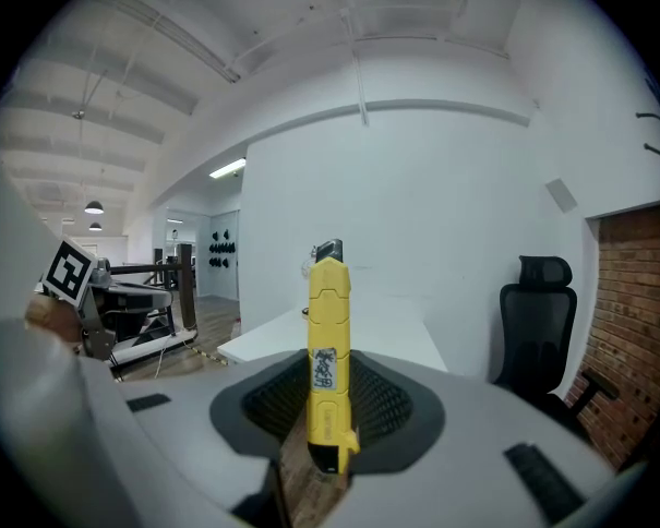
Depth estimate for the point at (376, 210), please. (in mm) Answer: 914 mm
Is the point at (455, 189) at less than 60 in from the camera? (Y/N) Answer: Y
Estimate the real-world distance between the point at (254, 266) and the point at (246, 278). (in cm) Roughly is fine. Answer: 14 cm
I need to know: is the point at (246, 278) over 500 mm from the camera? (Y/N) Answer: Y
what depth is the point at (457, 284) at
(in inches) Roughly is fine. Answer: 30 in
